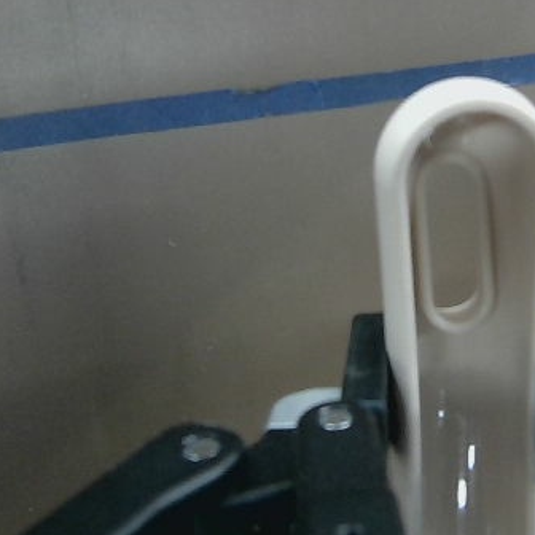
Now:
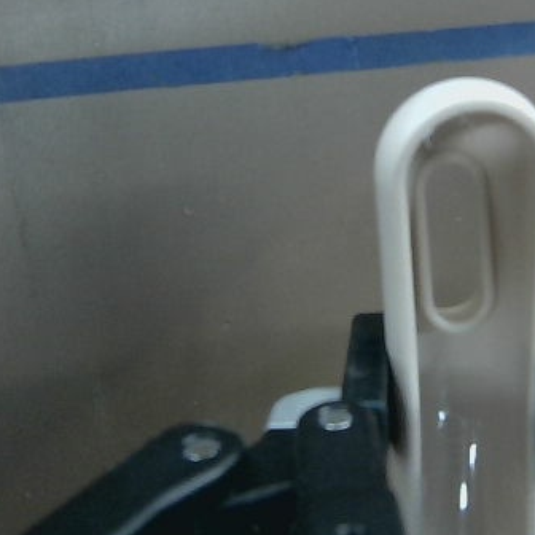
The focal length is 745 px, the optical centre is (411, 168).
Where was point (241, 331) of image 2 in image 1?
[224, 352]
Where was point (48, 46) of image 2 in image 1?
[40, 99]
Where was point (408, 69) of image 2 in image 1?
[369, 107]
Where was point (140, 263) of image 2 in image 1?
[130, 293]
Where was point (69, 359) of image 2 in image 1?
[66, 383]
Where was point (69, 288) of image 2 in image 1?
[64, 319]
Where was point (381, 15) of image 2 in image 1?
[342, 59]
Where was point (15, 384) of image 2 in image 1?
[17, 409]
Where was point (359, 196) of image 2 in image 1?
[328, 224]
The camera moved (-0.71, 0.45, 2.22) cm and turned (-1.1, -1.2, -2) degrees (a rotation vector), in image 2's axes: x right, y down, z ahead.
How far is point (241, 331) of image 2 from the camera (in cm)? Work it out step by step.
In image 1: (224, 352)
Lens distortion: small
Corrected for the turn = (224, 352) rotated by (1.1, 1.2, 2) degrees = (235, 330)
Shift in x = 235 - 241 = -6 px, too small to triangulate
Depth by eye: about 21.6 cm
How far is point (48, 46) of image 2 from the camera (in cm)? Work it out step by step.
In image 1: (40, 99)
Lens distortion: small
Corrected for the turn = (40, 99) rotated by (1.1, 1.2, 2) degrees = (61, 73)
Shift in y = 73 - 46 = 27 px
Pixels from centre = 73 - 168 = -95 px
Depth = (focal length * move down - pixels from centre * move ahead) / shift = (745 * 0.45 - (-95) * 2.22) / 27 = (335.25 - (-210.9)) / 27 = 546.15 / 27 = 20.2 cm
